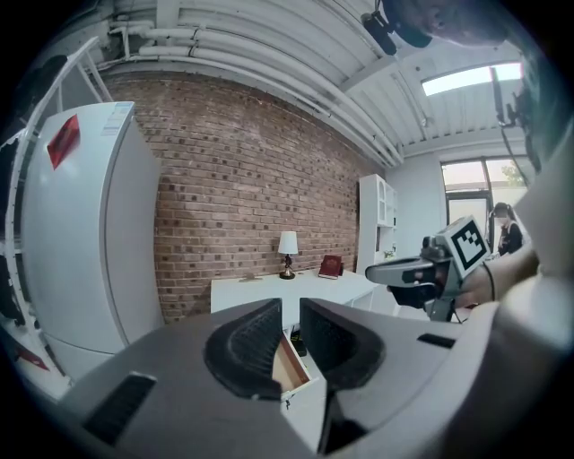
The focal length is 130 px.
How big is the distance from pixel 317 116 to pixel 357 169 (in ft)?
3.086

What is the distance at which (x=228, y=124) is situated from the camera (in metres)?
0.880

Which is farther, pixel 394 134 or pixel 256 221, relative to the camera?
pixel 394 134

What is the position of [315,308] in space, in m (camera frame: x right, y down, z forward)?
(0.019, 0.056, 0.086)

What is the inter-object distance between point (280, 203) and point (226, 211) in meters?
0.450

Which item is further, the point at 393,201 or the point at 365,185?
the point at 393,201

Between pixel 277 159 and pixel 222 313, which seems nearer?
pixel 222 313

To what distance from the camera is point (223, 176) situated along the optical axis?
0.901m

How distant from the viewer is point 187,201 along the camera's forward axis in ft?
2.567

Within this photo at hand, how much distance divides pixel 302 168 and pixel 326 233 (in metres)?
0.732

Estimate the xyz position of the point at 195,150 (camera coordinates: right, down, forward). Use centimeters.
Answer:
(-68.1, -58.1, 77.7)

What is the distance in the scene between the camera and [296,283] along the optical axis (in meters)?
0.945

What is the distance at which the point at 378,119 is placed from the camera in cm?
149.5

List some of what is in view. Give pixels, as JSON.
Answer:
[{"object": "drawer", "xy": [289, 362]}]

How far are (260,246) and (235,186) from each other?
0.502 metres

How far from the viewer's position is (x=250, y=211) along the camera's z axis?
101.9 cm

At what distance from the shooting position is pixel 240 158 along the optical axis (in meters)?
0.957

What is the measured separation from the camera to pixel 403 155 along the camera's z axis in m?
1.901
